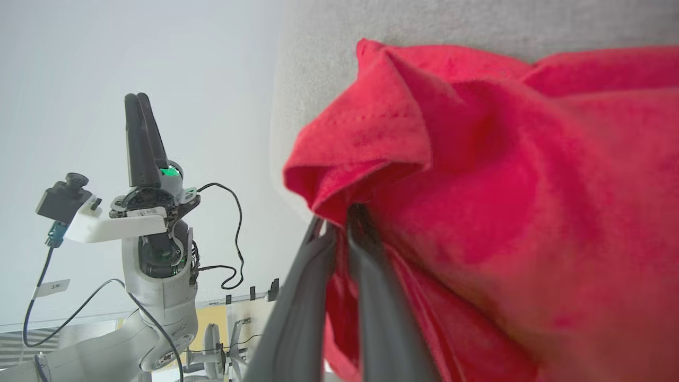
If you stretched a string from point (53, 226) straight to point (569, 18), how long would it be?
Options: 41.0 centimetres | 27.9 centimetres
41.0 centimetres
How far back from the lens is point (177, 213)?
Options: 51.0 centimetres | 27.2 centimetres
27.2 centimetres
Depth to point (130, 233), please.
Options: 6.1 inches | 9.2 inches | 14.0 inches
9.2 inches
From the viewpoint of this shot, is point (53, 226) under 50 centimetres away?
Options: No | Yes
Yes
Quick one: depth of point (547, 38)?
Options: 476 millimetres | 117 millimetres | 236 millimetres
117 millimetres
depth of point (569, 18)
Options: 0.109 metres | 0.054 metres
0.109 metres
